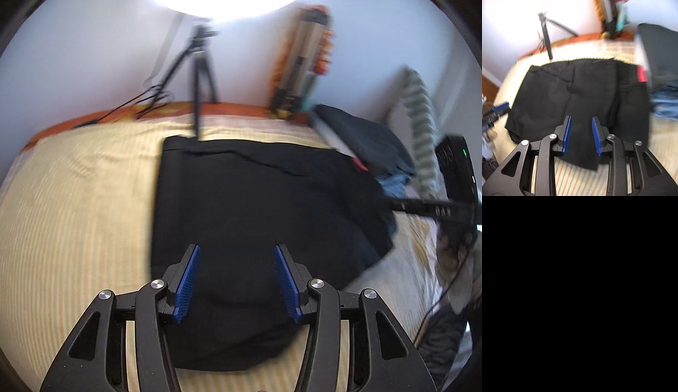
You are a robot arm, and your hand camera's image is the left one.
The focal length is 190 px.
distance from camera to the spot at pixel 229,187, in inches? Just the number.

8.5

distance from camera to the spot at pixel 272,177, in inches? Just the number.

9.5

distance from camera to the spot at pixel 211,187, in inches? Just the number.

8.3

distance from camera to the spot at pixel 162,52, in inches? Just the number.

10.2

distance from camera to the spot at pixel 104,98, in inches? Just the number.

11.3

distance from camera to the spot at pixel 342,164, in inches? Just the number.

11.6

